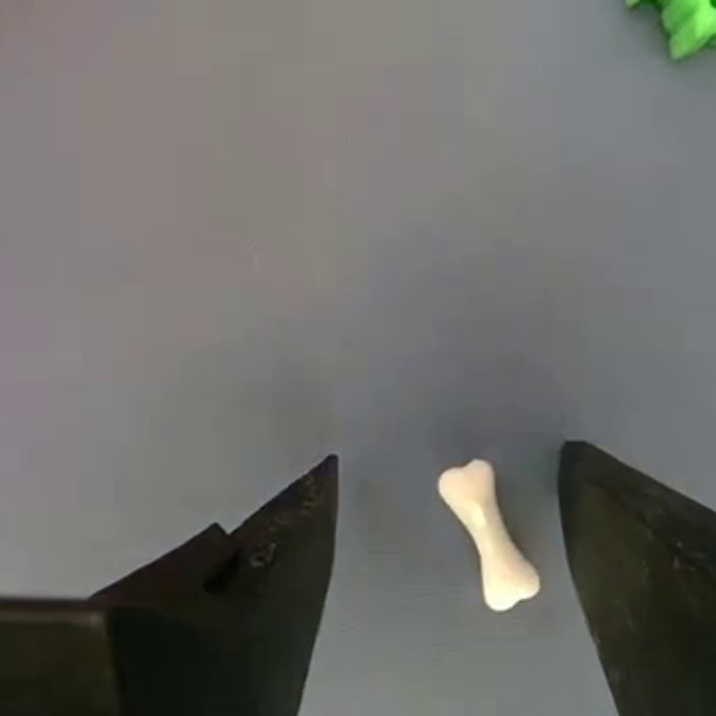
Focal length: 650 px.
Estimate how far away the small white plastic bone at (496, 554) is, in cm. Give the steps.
True span ~ 2.5 cm
Edge pixels: (459, 466), (517, 603)
Span in the image = sqrt((517 - 459)**2 + (603 - 466)**2) = 149 px
Depth = focal length * true span / span in the image = 650 * 2.5 / 149 = 10.9 cm
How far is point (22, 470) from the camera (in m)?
0.114
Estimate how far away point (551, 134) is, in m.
0.106
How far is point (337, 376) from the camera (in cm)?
11.0
